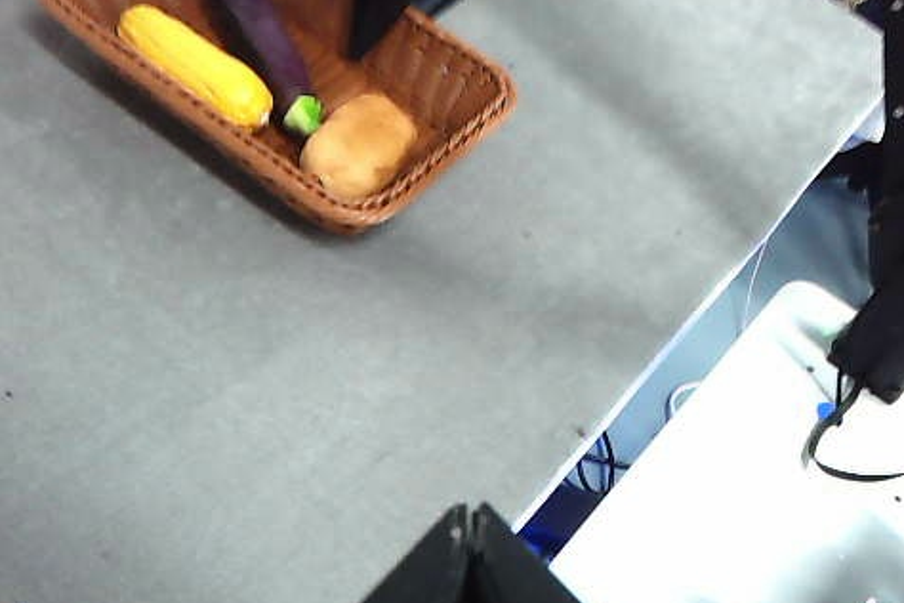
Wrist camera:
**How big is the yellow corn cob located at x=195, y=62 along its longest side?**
0.113 metres

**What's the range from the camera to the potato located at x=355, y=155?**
0.579 metres

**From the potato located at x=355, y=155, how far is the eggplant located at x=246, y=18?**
0.141 metres

